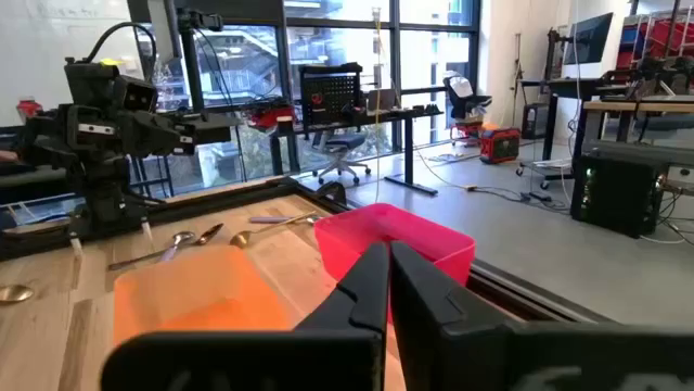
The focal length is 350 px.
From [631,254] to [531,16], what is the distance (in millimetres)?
4240

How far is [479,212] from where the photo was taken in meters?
2.89

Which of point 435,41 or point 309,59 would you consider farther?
point 435,41

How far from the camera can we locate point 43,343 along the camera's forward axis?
0.37 metres

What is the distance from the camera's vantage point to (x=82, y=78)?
1.689 feet

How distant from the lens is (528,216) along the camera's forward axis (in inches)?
107.97

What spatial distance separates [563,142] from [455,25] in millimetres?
2235

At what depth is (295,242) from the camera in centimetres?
57.6

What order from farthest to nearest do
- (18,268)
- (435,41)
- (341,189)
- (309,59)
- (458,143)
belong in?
(458,143) → (435,41) → (309,59) → (341,189) → (18,268)

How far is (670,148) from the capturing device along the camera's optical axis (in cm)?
222.4

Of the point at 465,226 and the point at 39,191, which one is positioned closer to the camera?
the point at 39,191

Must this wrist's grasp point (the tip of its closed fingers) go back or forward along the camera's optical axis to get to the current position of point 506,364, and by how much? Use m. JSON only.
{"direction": "back", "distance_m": 0.071}

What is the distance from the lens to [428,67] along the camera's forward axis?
4.80 m

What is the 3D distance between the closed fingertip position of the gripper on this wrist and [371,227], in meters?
0.43

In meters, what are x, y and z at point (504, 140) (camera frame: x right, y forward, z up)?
(1.812, 4.204, 0.654)

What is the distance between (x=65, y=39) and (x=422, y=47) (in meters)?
3.78

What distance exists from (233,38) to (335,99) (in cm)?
153.8

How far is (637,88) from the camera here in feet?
8.60

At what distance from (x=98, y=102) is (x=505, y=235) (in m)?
2.47

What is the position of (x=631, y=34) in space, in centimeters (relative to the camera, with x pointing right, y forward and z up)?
(338.5, 424.5, 195.9)

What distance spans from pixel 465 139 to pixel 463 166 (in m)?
1.08

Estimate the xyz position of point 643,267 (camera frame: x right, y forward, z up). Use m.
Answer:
(1.645, 1.977, -0.410)

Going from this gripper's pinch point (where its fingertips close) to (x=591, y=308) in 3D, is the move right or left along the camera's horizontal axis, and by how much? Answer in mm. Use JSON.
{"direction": "right", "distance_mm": 1128}

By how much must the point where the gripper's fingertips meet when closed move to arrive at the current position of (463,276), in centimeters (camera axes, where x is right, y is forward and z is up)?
(11.6, 29.6, -7.5)

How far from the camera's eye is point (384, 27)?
4.21 meters

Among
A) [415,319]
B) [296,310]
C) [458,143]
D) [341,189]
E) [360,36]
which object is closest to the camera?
[415,319]

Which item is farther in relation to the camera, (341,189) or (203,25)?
(203,25)
